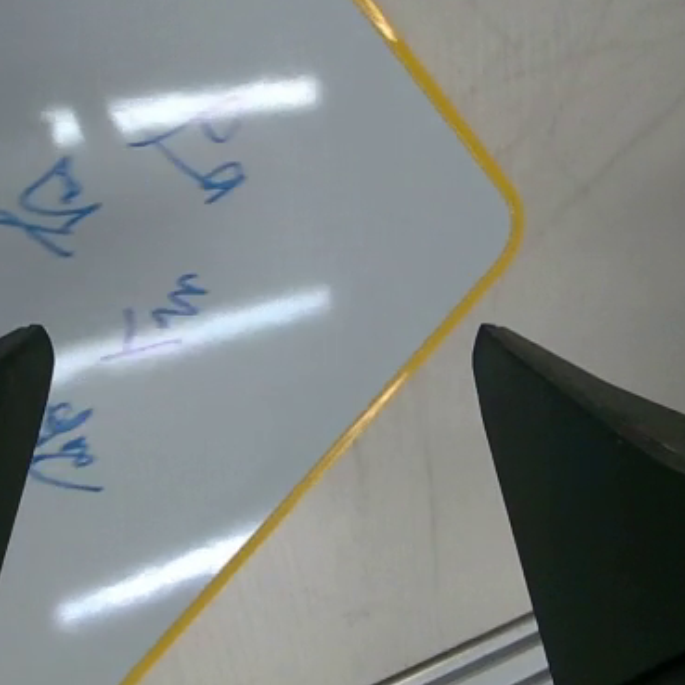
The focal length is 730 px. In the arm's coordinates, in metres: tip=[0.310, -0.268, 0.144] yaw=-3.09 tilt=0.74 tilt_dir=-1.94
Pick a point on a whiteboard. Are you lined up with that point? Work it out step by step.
Whiteboard: at (60, 84)
Going straight down, the gripper lands at: (140, 230)
Offset right in the picture ≈ -0.026 m
Offset up in the picture ≈ 0.052 m
Picture right, in the arm's axes = (cos(yaw), sin(yaw)) = (cos(-3.09), sin(-3.09)) = (-0.999, -0.052)
Picture up, in the arm's axes = (-sin(yaw), cos(yaw)) = (0.052, -0.999)
Move = offset right × picture right + offset up × picture up = -0.026 × (-0.999, -0.052) + 0.052 × (0.052, -0.999) = (0.029, -0.051) m
Target = tip + move = (0.310, -0.268) + (0.029, -0.051) = (0.339, -0.319) m
Length of the move = √(0.029² + (-0.051)²) = 0.059 m
Lined up (within 0.02 m)? 0.059 ≥ 0.02, so no
